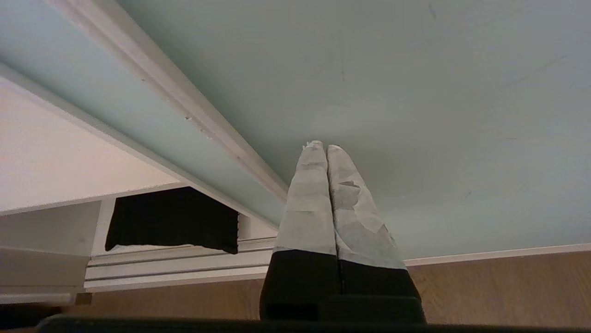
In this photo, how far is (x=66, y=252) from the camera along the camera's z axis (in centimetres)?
87.3

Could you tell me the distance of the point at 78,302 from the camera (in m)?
0.909

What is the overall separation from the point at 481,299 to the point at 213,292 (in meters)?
0.725

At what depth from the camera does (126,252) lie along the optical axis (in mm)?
892

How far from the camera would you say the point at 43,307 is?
0.920 metres

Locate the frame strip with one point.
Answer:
(184, 111)

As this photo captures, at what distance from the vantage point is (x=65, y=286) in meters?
0.867

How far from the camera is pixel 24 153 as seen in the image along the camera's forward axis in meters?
0.483

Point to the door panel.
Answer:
[415, 92]

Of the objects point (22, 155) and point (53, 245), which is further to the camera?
point (53, 245)

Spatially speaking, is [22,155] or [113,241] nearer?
[22,155]

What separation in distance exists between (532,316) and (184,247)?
91.8cm

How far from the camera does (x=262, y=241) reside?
826 mm

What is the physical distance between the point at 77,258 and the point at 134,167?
0.700m

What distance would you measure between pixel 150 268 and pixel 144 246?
67mm

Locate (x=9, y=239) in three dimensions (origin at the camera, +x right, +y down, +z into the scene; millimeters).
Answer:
(-727, 180, 738)

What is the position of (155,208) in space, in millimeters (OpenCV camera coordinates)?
(-406, 115, 838)

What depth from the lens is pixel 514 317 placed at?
0.715 metres

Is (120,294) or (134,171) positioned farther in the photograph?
(120,294)
